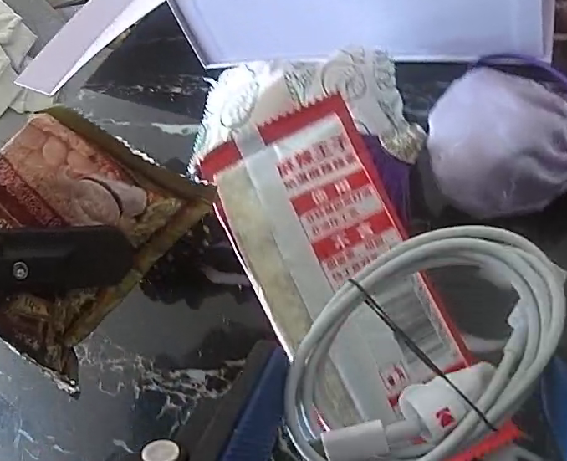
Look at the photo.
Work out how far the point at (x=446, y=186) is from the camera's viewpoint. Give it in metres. Somewhere near 0.184 m.
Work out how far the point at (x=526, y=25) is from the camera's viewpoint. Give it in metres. Somewhere near 0.220 m.
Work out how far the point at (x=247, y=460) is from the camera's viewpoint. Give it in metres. Somewhere near 0.094 m.
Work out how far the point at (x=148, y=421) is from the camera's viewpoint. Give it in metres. Somewhere near 0.204 m.
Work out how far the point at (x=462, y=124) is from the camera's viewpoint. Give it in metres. Somewhere near 0.181 m.
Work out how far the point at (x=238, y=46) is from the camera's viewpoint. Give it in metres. Somewhere near 0.316 m.
